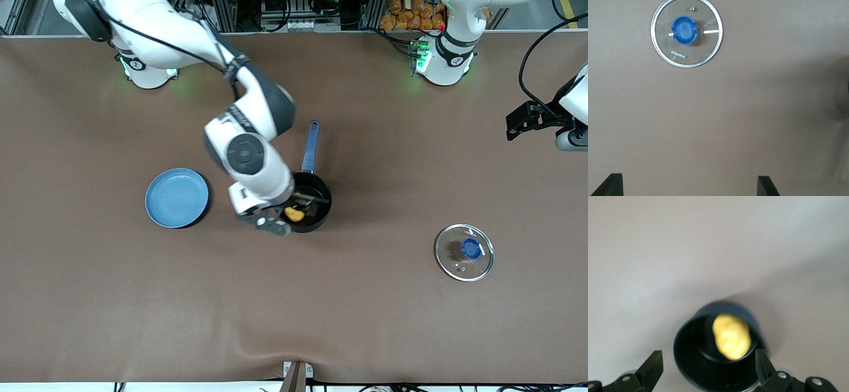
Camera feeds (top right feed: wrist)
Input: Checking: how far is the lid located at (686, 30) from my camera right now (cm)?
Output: About 50.6 cm from the camera.
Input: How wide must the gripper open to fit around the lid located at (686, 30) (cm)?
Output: Around 17.2 cm across.
